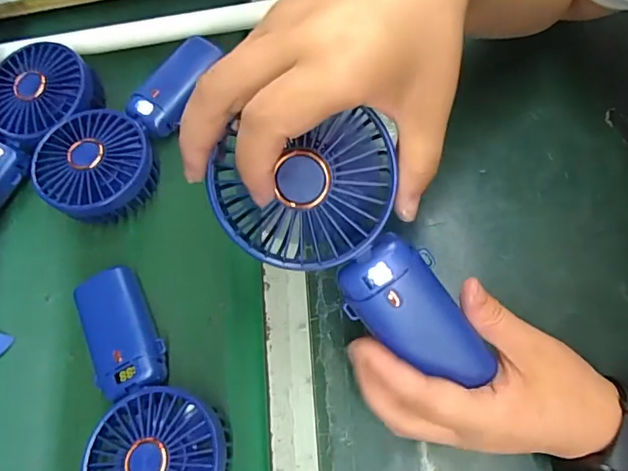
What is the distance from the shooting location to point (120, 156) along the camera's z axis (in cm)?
38.4

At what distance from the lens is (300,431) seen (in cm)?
33.0

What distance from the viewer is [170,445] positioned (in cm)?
30.8

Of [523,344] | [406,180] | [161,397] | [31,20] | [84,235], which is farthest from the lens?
[31,20]

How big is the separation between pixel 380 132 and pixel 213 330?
0.744ft

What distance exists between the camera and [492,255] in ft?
1.129

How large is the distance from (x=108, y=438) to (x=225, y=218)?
18.4 cm

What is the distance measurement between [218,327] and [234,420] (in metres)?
0.069

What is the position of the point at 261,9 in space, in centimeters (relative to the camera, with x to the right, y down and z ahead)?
(-4.4, -19.4, 41.9)

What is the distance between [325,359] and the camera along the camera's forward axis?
0.336 metres

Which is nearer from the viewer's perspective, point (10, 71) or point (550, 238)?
point (550, 238)

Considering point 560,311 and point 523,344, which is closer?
point 523,344

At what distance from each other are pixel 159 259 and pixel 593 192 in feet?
1.094

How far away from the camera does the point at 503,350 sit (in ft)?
0.807

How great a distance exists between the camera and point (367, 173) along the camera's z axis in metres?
0.221

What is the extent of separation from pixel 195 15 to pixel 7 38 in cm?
17.1

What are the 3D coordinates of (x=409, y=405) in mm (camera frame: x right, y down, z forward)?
(48, 85, 240)

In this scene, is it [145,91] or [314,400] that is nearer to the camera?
[314,400]

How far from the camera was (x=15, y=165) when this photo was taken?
414 millimetres

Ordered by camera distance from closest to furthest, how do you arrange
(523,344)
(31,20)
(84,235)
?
(523,344), (84,235), (31,20)

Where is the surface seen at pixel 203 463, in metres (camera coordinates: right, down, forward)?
(-0.067, 0.139, 0.301)

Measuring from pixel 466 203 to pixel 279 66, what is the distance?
0.703 feet

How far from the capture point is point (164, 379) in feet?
1.135
